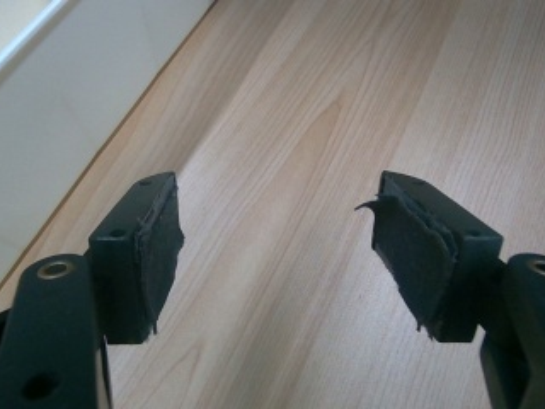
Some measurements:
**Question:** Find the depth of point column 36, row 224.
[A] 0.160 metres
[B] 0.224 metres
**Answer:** A

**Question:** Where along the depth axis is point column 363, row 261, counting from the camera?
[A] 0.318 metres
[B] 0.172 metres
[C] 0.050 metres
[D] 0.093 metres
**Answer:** B

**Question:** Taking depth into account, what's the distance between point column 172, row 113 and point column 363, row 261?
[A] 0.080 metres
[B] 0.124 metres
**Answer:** B

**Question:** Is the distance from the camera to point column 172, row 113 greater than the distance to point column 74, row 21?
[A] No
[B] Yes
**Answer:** B

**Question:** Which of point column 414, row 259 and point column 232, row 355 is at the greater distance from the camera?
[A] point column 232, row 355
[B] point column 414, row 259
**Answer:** A

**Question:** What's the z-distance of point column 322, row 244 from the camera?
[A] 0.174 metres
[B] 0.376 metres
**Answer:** A

